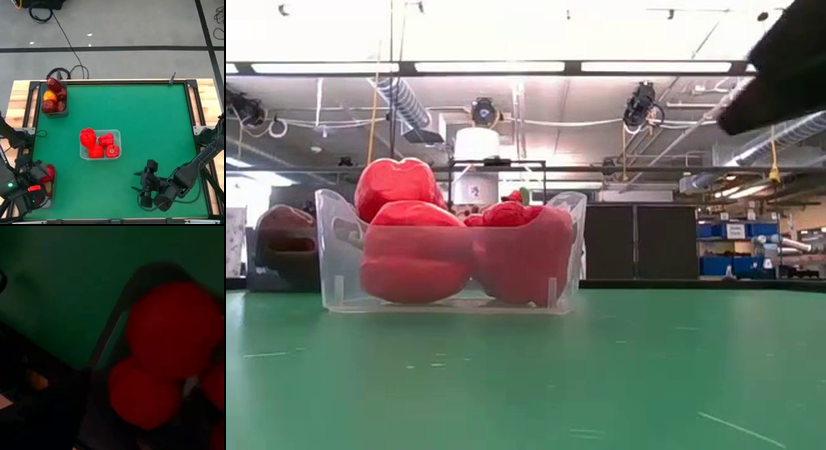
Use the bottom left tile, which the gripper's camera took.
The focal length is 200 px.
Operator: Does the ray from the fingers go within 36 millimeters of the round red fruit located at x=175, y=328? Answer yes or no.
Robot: yes
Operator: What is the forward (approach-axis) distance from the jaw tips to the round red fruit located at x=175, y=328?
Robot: About 1.5 inches.
